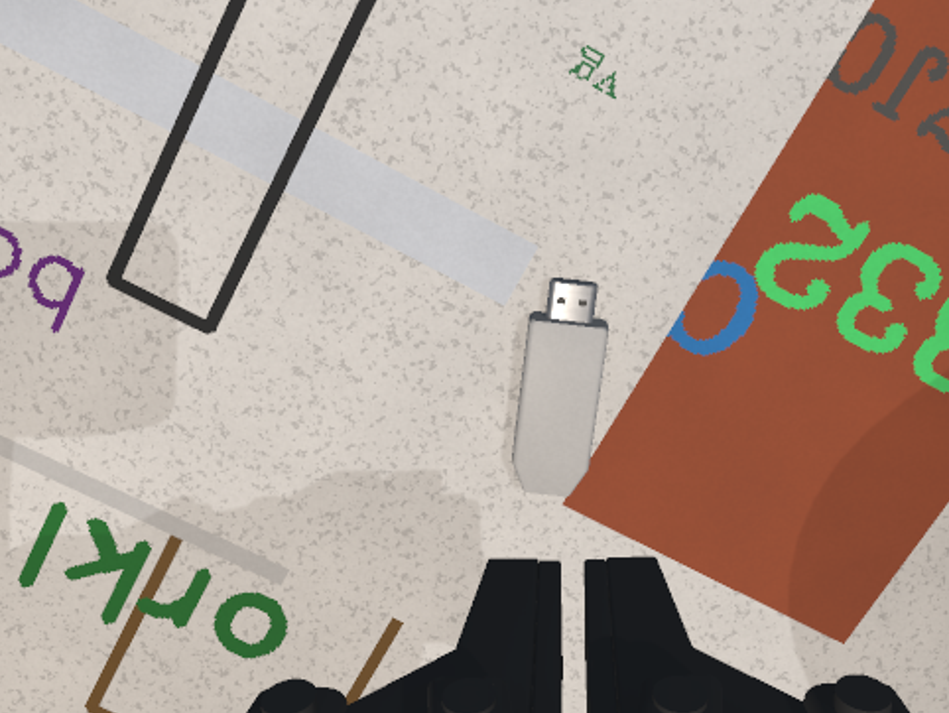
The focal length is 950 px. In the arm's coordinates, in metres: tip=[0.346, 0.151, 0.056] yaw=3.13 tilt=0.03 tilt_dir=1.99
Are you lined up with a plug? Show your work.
Plug: at (560, 388)
Spot straight below the gripper: (565, 390)
Error right in the image ≈ -0.001 m
Error up in the image ≈ 0.000 m
Image right, in the arm's axes = (cos(yaw), sin(yaw)) = (cos(3.13), sin(3.13)) = (-1.000, 0.012)
Image up, in the arm's axes = (-sin(yaw), cos(yaw)) = (-0.012, -1.000)
Move = error right × image right + error up × image up = -0.001 × (-1.000, 0.012) + 0.000 × (-0.012, -1.000) = (0.001, 0.000) m
Goal = tip + move = (0.346, 0.151) + (0.001, 0.000) = (0.347, 0.151) m
Length of the move = √(0.001² + 0.000²) = 0.001 m
Lined up (within 0.02 m)? 0.001 < 0.02, so yes
